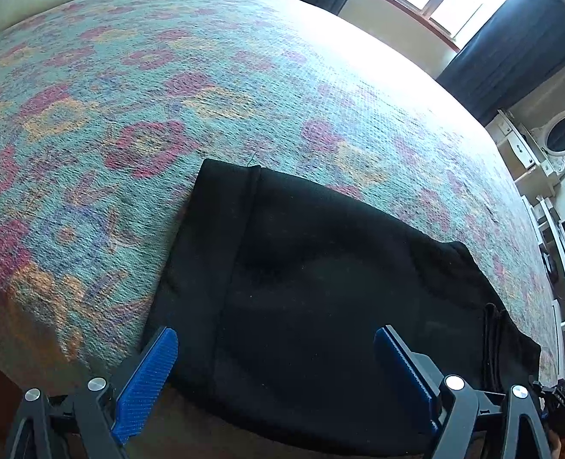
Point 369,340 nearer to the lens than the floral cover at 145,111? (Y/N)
Y
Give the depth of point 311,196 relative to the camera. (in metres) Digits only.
0.184
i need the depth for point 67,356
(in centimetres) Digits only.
9.9
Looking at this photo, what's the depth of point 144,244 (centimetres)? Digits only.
15.0
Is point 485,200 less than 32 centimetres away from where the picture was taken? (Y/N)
N
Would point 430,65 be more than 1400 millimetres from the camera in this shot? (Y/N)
Y
